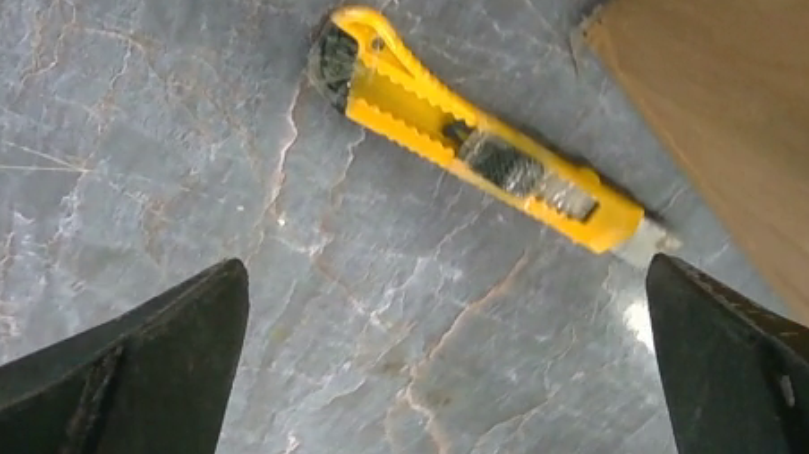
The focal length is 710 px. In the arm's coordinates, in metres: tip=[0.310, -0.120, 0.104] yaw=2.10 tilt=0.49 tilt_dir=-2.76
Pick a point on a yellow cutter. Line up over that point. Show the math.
Yellow cutter: at (362, 65)
Going straight down, the gripper lands at: (427, 138)
Gap right in the image ≈ -0.019 m
Gap up in the image ≈ 0.026 m
Image right, in the arm's axes = (cos(yaw), sin(yaw)) = (cos(2.10), sin(2.10)) = (-0.505, 0.863)
Image up, in the arm's axes = (-sin(yaw), cos(yaw)) = (-0.863, -0.505)
Move = gap right * image right + gap up * image up = -0.019 * (-0.505, 0.863) + 0.026 * (-0.863, -0.505) = (-0.013, -0.030) m
Goal = tip + move = (0.310, -0.120) + (-0.013, -0.030) = (0.297, -0.150) m
Length of the move = sqrt((-0.013)^2 + (-0.030)^2) = 0.033 m
Already lined up (within 0.02 m)? 0.033 >= 0.02, so no
